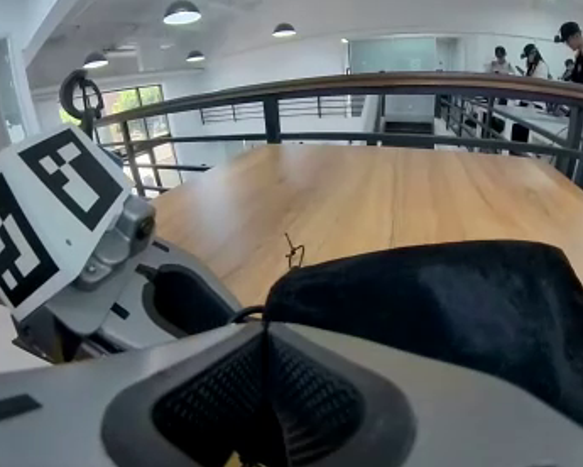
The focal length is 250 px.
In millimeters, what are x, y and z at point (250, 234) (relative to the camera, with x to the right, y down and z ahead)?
(-63, 2, 395)

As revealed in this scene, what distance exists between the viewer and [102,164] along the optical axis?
128 millimetres

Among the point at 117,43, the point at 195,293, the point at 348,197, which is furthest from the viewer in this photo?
the point at 117,43

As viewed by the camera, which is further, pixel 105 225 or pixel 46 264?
pixel 105 225

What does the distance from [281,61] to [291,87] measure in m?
6.114

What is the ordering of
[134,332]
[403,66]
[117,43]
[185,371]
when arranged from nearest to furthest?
1. [185,371]
2. [134,332]
3. [117,43]
4. [403,66]

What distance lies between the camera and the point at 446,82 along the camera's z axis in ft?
2.241

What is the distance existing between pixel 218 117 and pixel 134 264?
748.9cm

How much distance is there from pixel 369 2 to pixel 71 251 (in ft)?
22.076

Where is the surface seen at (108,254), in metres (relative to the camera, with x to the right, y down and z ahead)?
(-0.101, 0.015, 0.124)

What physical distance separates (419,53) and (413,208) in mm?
6903

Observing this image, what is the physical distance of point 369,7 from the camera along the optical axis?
4.248m

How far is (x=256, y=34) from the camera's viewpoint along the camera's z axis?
5.237 meters

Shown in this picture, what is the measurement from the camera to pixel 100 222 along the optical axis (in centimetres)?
11.0

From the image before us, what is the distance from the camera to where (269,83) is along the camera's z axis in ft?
3.121

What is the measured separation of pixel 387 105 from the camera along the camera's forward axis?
590.5 cm

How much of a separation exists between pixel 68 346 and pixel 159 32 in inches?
282.68

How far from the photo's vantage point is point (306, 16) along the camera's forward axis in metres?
4.715

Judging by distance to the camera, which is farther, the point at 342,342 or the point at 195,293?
the point at 195,293

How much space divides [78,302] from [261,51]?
727.6 cm

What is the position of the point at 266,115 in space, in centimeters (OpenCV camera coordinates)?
(-10.8, -51.5, 103.5)

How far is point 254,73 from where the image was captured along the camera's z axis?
19.609ft

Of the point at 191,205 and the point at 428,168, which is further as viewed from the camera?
the point at 428,168
